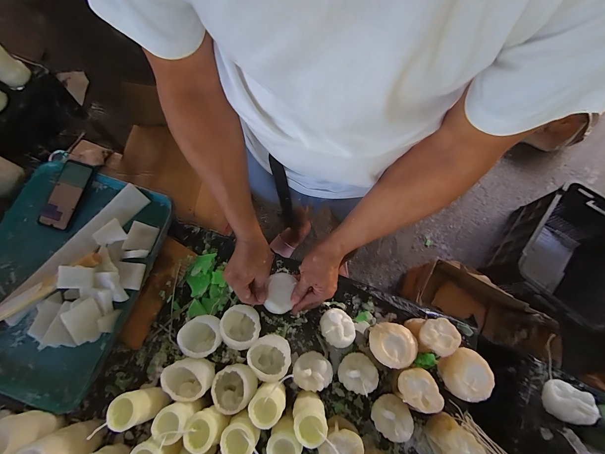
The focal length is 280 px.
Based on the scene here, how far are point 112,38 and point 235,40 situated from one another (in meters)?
2.035

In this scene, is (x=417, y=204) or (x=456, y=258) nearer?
(x=417, y=204)

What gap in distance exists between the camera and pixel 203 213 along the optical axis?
3.359 ft

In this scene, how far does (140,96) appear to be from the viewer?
104.2cm

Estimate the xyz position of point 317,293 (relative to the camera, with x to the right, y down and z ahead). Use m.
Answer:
(0.028, 0.121, 0.501)

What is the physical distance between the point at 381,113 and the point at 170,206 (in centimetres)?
53.5

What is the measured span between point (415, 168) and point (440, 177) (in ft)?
0.109

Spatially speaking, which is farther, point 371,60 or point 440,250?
point 440,250

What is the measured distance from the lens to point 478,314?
1.075 meters

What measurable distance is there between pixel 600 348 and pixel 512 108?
1711 millimetres

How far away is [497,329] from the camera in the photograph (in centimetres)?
105.5

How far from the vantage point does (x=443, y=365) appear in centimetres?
52.4

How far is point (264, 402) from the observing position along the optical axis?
445 mm

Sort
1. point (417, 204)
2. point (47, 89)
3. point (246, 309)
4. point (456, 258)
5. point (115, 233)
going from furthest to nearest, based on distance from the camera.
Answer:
point (456, 258) → point (47, 89) → point (115, 233) → point (246, 309) → point (417, 204)

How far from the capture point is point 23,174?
2.160 ft

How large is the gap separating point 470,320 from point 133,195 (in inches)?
31.15

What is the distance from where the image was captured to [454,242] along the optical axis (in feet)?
4.621

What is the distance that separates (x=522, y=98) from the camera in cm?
22.2

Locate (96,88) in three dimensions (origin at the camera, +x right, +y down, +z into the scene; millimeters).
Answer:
(-1220, -818, 1643)

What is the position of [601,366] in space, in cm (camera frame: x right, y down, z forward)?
(131.8, 61.5, 121.8)

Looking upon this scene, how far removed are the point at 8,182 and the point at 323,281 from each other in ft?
2.475

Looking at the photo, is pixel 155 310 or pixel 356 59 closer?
pixel 356 59

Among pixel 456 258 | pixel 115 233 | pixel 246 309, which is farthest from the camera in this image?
pixel 456 258
